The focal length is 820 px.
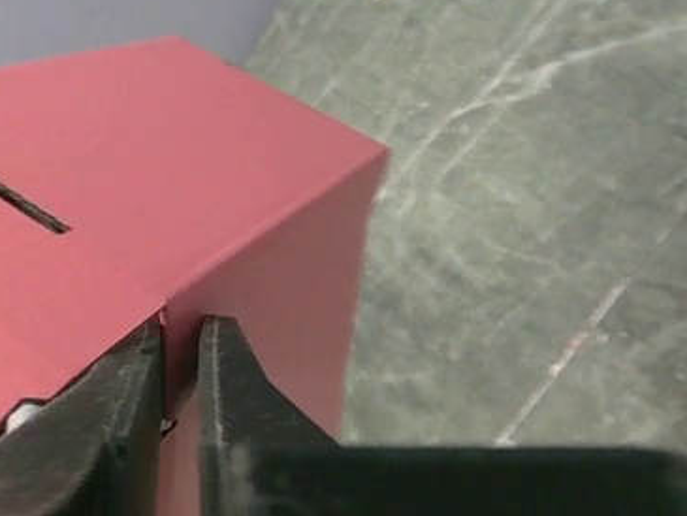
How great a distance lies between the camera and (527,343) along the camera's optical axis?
0.367 meters

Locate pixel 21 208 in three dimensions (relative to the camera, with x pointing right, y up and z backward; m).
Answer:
(-0.063, 0.010, -0.153)

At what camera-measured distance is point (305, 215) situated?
18.4 cm

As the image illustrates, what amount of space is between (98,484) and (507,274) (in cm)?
33.3

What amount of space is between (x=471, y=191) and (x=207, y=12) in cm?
41.6

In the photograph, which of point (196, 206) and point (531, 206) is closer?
point (196, 206)

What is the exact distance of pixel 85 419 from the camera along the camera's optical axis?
0.090 meters

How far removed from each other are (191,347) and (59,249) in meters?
0.039

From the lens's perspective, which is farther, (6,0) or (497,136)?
(6,0)

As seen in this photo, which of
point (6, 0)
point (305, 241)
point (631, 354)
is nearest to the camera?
point (305, 241)

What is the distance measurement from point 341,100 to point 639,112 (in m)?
0.261

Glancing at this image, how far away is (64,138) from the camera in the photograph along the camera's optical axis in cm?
17.4

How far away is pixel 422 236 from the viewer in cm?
45.2

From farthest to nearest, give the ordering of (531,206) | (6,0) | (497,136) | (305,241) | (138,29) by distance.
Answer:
(138,29) → (6,0) → (497,136) → (531,206) → (305,241)

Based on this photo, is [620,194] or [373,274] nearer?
[620,194]

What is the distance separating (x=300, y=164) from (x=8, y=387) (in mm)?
98

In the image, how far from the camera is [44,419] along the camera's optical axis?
8.9cm

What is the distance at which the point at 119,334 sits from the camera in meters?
0.129

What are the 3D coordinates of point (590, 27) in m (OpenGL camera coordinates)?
(0.111, 0.106, -0.391)

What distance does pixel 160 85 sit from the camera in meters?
0.211

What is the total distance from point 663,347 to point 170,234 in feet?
0.710

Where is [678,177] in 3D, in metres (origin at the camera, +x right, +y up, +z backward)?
(0.124, 0.030, -0.328)

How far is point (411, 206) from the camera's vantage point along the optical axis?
1.539 ft
